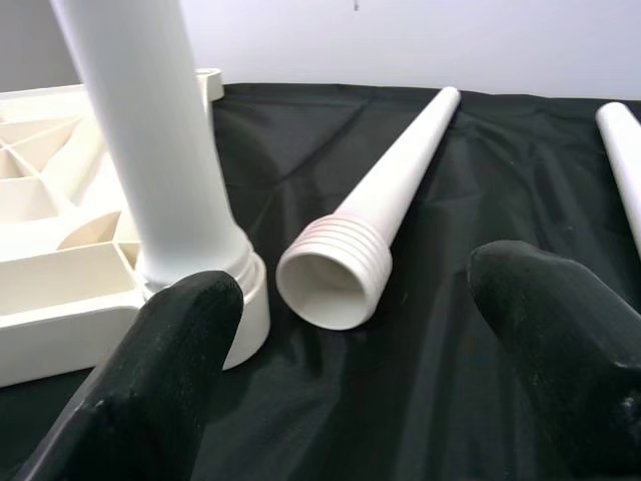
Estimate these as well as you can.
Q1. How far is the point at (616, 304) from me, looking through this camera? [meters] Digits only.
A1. 0.066

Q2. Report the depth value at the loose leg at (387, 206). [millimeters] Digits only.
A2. 251

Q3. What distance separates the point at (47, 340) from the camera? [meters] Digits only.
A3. 0.165

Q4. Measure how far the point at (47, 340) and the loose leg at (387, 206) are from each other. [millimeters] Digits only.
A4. 186

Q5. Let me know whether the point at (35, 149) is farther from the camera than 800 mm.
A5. No.

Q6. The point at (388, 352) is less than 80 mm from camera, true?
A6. No.

